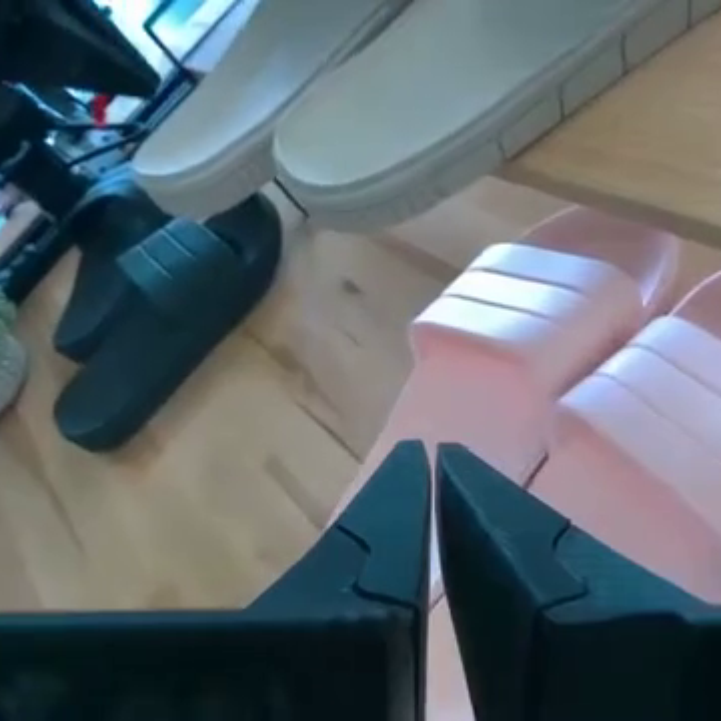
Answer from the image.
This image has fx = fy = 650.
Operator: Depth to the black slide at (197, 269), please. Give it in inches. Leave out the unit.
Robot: 18.3
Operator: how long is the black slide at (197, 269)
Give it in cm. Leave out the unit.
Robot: 23.1
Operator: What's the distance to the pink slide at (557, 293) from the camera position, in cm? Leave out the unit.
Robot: 30.0
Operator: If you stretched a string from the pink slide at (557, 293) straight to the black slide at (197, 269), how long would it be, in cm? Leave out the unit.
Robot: 27.2
